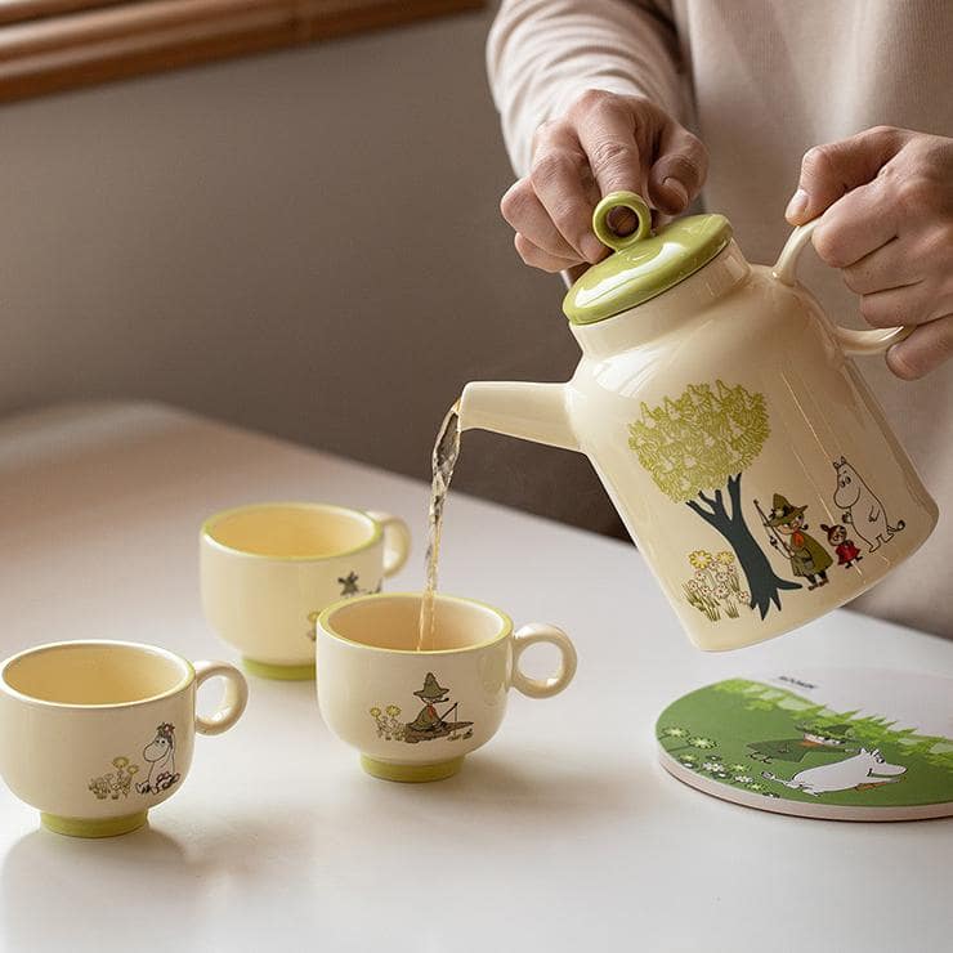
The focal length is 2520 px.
The estimate for the length of the green foot ring located at (93,824) is 1.6 inches.
The actual length of the green teapot lid is close to 2.8 inches.
A grasp on the teacup located at (426,683) requires a jaw opening of about 4.1 inches.
The real-world width of the cream ceramic teapot located at (725,428) is close to 7.1 inches.
